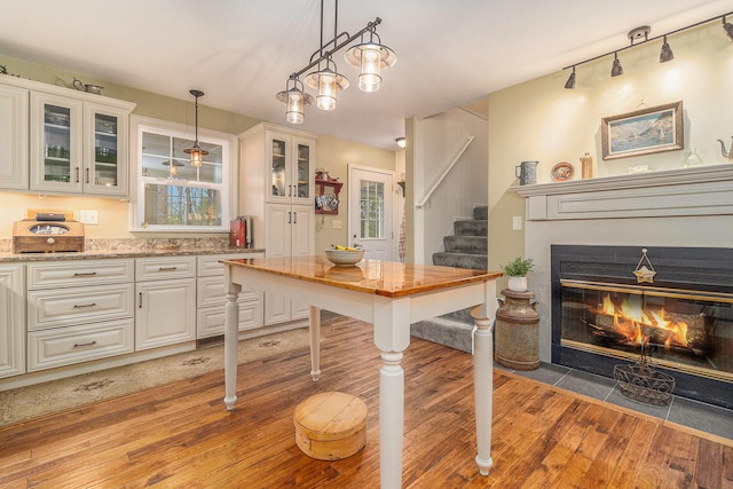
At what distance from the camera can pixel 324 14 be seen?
7.12 ft

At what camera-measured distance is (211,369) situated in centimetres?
279

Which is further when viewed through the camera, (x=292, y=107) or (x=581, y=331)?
(x=581, y=331)

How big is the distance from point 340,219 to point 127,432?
3553 millimetres

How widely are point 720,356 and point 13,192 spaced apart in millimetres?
5173

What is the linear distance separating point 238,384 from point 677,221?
329 cm

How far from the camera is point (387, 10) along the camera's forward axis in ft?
6.98

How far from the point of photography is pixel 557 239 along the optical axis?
2.93 meters

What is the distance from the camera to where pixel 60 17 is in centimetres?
221

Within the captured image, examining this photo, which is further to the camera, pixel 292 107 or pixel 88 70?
pixel 88 70

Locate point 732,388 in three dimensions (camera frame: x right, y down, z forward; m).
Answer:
(2.33, 0.92, 2.18)

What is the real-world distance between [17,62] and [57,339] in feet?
7.39

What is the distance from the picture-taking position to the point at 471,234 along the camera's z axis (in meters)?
4.54

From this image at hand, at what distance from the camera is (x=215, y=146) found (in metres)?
3.89

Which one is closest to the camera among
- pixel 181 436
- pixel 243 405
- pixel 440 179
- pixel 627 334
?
pixel 181 436

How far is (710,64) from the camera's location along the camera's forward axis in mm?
2266

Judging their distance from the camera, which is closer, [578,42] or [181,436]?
[181,436]

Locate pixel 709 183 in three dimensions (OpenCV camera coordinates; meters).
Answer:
(2.20, -0.39, 2.20)

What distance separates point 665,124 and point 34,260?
4.62 metres

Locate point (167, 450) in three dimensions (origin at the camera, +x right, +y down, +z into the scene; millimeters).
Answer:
(-1010, 1048, 1738)

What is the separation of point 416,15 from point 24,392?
12.1ft

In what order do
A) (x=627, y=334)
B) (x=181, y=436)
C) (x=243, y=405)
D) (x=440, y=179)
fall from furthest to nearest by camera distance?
(x=440, y=179) → (x=627, y=334) → (x=243, y=405) → (x=181, y=436)

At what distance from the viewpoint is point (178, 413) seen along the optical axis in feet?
6.85
